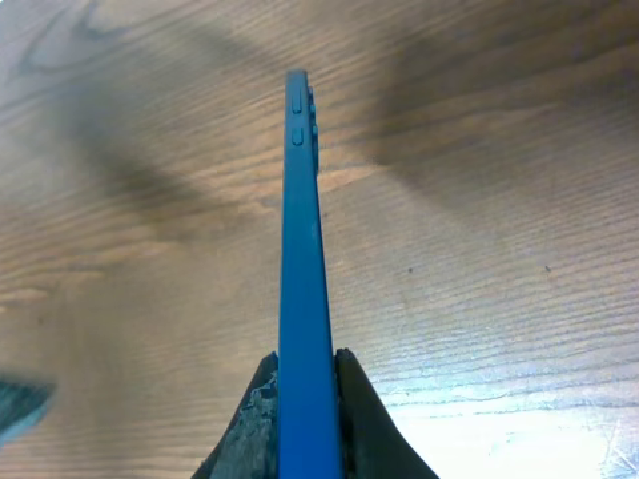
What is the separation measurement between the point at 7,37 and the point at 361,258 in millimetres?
475

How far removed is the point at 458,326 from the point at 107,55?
393 mm

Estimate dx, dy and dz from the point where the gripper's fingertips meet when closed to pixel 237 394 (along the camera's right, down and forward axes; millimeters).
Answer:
(-57, 82, 227)

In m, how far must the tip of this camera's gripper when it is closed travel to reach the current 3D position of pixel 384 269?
0.20

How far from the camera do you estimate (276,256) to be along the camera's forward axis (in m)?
0.32

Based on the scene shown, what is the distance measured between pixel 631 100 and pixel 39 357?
0.51 metres

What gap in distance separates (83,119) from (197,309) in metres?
0.23

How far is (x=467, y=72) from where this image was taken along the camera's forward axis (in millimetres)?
285

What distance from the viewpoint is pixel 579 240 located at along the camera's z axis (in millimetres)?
255

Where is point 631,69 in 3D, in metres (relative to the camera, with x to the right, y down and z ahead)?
(0.178, -0.097, 0.253)

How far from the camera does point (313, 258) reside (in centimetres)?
8.8

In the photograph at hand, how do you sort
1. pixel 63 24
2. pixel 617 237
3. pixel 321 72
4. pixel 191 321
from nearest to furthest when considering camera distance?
pixel 617 237 < pixel 321 72 < pixel 191 321 < pixel 63 24

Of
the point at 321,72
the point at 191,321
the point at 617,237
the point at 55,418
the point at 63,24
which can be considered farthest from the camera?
the point at 63,24

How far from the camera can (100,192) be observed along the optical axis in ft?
1.28

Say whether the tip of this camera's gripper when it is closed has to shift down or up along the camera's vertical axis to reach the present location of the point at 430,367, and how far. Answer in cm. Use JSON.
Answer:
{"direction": "down", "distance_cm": 4.7}

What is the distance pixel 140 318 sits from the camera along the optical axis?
36.0 centimetres

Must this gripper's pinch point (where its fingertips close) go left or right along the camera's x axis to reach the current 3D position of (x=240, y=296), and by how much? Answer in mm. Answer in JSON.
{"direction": "left", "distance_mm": 56}

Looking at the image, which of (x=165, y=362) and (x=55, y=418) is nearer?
(x=165, y=362)

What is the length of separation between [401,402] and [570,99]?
0.21m

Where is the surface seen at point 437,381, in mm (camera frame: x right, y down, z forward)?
(73, 89, 274)

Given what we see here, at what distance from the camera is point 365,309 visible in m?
0.29

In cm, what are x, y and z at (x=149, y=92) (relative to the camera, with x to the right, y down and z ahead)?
(-15.3, -13.2, 37.9)

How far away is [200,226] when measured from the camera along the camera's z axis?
34.7 cm

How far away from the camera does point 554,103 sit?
0.27m

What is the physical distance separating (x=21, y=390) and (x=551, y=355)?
0.876ft

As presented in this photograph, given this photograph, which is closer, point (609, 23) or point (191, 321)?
point (609, 23)
